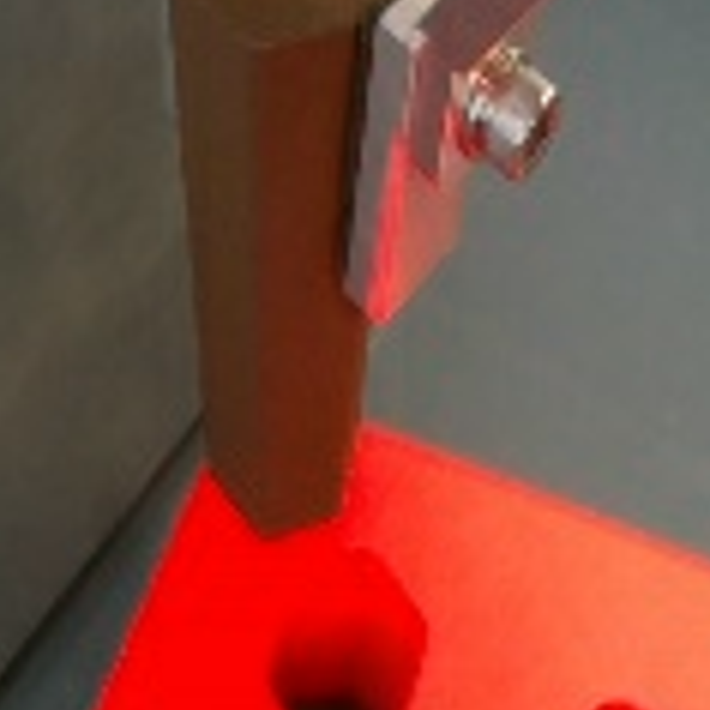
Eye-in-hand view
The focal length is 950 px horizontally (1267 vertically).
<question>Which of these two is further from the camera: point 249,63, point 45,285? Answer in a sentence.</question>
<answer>Point 45,285, it's more distant.</answer>
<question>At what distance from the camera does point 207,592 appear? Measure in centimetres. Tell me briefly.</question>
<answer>About 20.0 centimetres from the camera.</answer>
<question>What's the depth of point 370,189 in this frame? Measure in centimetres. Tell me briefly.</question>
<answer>Roughly 12.7 centimetres from the viewpoint.</answer>
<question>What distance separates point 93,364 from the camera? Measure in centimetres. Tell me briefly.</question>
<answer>25.6 centimetres.</answer>
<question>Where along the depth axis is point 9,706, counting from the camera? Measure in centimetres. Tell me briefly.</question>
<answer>23.3 centimetres or so.</answer>
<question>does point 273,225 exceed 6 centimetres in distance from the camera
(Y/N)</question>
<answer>Y</answer>
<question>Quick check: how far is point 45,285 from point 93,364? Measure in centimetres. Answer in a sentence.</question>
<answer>It comes to 2.1 centimetres.</answer>
